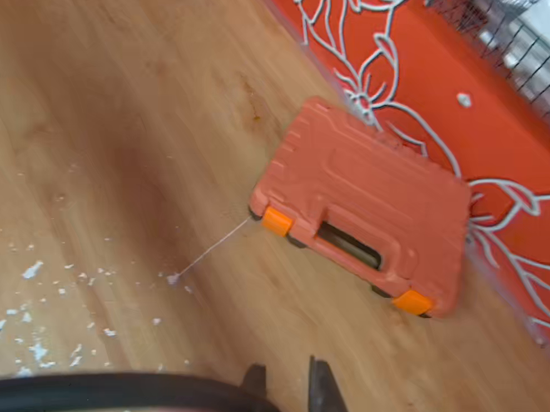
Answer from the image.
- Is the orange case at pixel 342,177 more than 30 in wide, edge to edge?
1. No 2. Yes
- 1
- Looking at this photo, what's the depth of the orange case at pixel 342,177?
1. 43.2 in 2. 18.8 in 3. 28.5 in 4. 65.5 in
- 2
